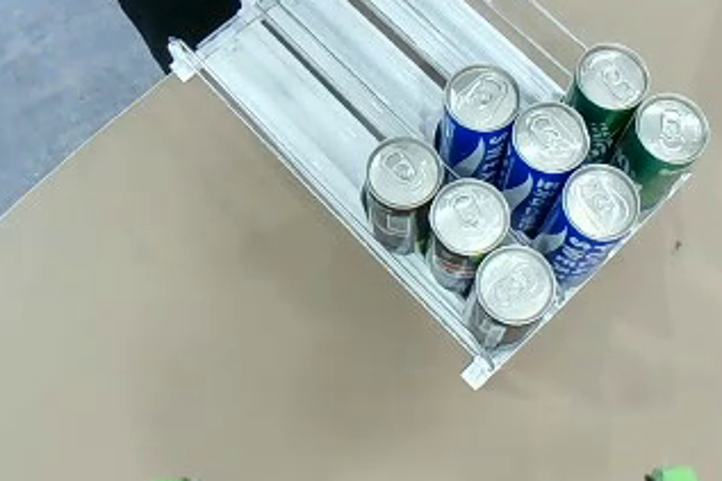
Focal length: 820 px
Which way in the image, up or down, should the robot move the green can at (668, 135) to put it at the black-and-silver can at (472, 210)?
a. down
b. up
a. down
From the camera's view, does the green can at (668, 135) sit to the right or to the left of the black-and-silver can at (472, 210)?
a. left
b. right
b. right
Is the black-and-silver can at (472, 210) narrow enough to go between the gripper's fingers at their full opening of 7 cm?
a. No
b. Yes
b. Yes
